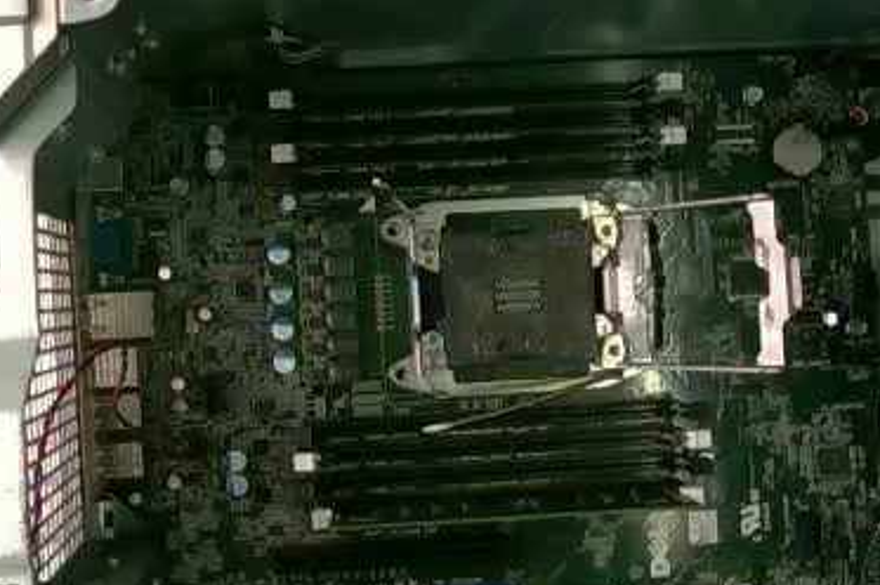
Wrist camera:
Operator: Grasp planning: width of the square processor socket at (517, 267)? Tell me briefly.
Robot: The physical width of the square processor socket at (517, 267) comes out to 6.0 cm.
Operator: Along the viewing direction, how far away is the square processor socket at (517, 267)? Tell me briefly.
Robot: The depth of the square processor socket at (517, 267) is 36.2 cm.
